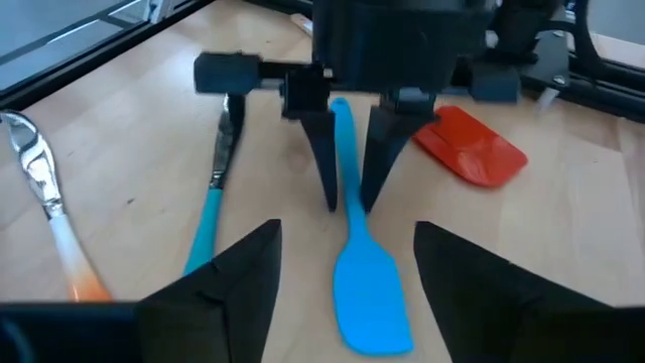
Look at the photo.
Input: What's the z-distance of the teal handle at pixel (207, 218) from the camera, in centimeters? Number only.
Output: 21.0
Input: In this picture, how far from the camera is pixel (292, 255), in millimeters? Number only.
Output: 201
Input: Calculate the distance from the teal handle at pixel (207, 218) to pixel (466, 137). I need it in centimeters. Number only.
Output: 21.3
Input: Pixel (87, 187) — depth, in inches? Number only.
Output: 8.7
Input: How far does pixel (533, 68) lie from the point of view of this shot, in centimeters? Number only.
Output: 32.0
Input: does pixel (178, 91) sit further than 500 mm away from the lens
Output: No
